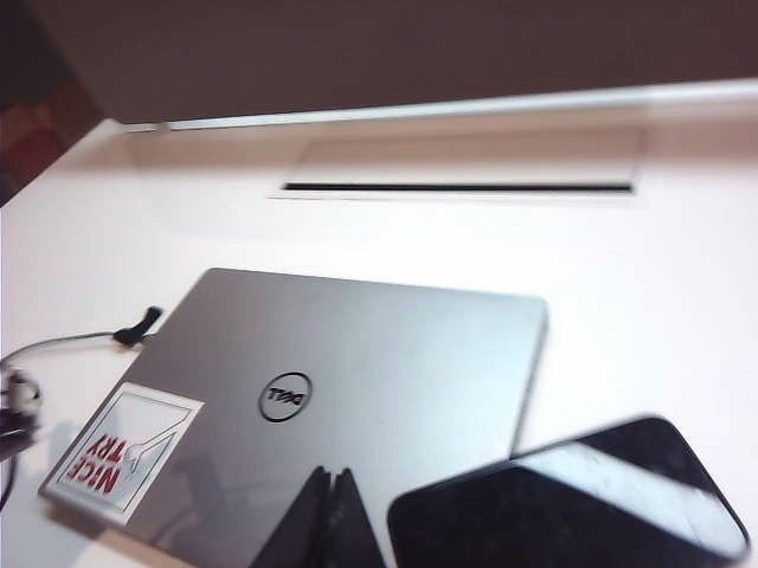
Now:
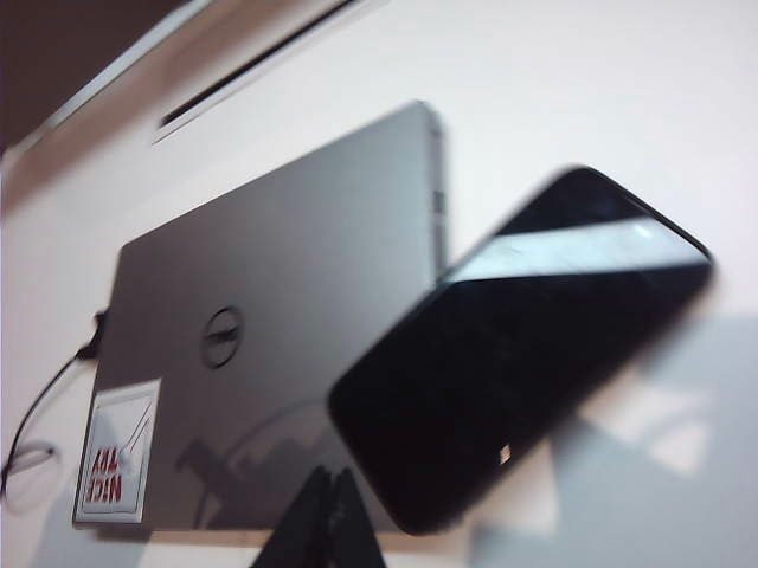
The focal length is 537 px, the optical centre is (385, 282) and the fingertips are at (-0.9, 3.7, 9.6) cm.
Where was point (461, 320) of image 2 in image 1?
[530, 497]
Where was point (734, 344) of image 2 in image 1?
out of view
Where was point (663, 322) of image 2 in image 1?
out of view
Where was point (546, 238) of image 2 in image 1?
[622, 463]
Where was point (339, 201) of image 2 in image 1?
[442, 340]
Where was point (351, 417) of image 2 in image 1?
[403, 531]
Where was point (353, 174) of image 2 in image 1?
[463, 325]
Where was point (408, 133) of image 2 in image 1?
[523, 318]
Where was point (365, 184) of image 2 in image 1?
[472, 338]
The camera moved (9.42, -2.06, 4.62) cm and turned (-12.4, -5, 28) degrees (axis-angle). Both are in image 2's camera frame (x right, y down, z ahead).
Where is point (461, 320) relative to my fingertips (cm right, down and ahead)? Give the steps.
Same point in image 1: (530, 497)
Lens distortion: small
Corrected for the turn = (530, 497) rotated by (12.4, 5, -28) degrees = (629, 279)
Parallax in x = 629 - 461 = 168 px
Pixels from centre = 629 - 385 = 244 px
Depth = (focal length * move right - pixels from centre * move ahead) / parallax = (537 * 9.42 - 244 * 4.62) / 168 = (5058.54 - 1127.28) / 168 = 3931.26 / 168 = 23.4 cm
Right of the camera = (x - centre x) * depth / focal length = (461 - 385) * 23.4 / 537 = 3.3 cm
Down from the camera = (y - centre y) * depth / focal length = (320 - 282) * 23.4 / 537 = 1.7 cm
Offset = (right, down, depth) - fingertips = (3.3, 1.7, 23.4) - (-0.9, 3.7, 9.6) = (4.2, -2.0, 13.8) cm
Between the fingers? no
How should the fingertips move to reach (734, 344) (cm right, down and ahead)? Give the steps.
Same point in image 1: out of view, so can't triangulate
Depth ~ 19.5 cm
Right of the camera = (x - centre x) * depth / focal length = (734 - 385) * 19.5 / 537 = 12.7 cm
Down from the camera = (y - centre y) * depth / focal length = (344 - 282) * 19.5 / 537 = 2.3 cm
Offset = (right, down, depth) - fingertips = (12.7, 2.3, 19.5) - (-0.9, 3.7, 9.6) = (13.6, -1.4, 9.9) cm
Between the fingers? no
